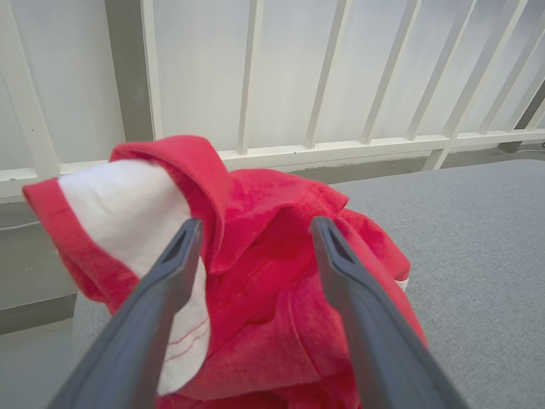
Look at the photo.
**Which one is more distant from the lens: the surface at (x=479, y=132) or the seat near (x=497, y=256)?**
Of the surface at (x=479, y=132) and the seat near (x=497, y=256), the one with the larger depth is the surface at (x=479, y=132).

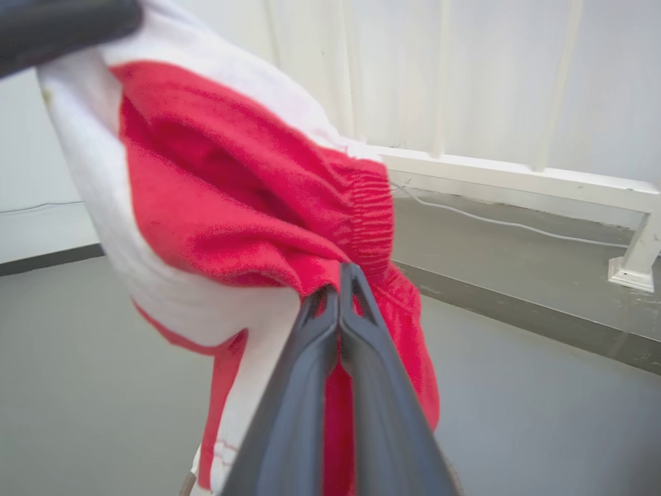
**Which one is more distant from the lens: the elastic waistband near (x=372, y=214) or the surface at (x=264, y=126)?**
Of the elastic waistband near (x=372, y=214) and the surface at (x=264, y=126), the one with the larger depth is the elastic waistband near (x=372, y=214).

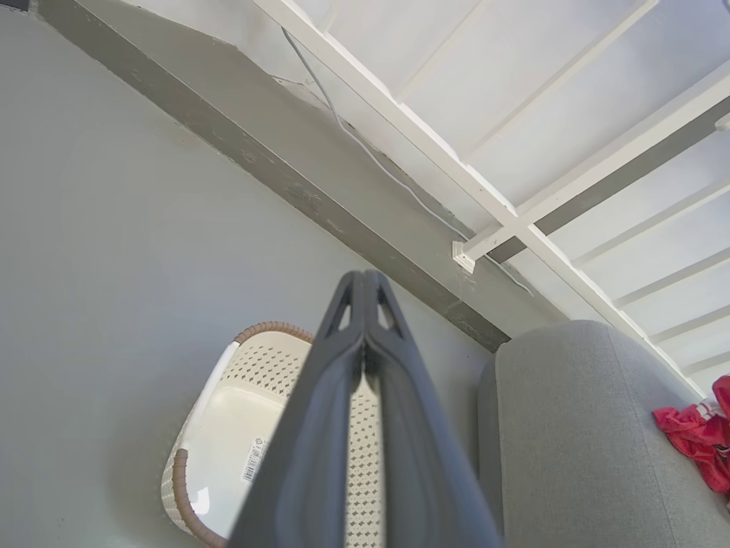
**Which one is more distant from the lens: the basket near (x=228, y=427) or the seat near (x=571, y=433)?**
Of the basket near (x=228, y=427) and the seat near (x=571, y=433), the one with the larger depth is the seat.

